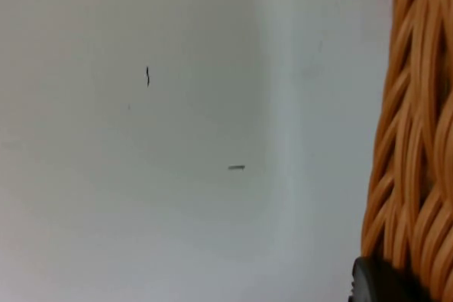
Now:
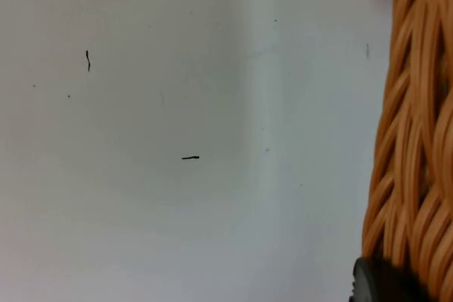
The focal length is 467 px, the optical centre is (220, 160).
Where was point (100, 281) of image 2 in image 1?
[148, 288]
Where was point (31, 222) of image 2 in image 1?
[91, 229]
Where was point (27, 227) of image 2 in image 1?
[87, 233]
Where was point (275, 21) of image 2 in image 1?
[320, 50]
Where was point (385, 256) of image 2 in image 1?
on the gripper
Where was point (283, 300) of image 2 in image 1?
out of view
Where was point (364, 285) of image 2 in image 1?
on the gripper
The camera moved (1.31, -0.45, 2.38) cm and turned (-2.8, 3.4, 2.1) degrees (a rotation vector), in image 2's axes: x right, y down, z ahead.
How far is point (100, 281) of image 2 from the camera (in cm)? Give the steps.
Same point in image 1: (148, 288)
Lens distortion: small
Without the rotation = (148, 288) rotated by (2.8, -3.4, -2.1) degrees = (125, 268)
Disparity in x = 125 - 100 = 25 px
Pixels from centre = 125 - 220 = -95 px
Depth = (focal length * move right - pixels from centre * move ahead) / disparity = (467 * 1.31 - (-95) * 2.38) / 25 = (611.77 - (-226.1)) / 25 = 837.87 / 25 = 33.5 cm
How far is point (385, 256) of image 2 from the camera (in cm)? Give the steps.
Same point in image 1: it moves with the camera, so can't triangulate
Depth by eye ≈ 11.2 cm
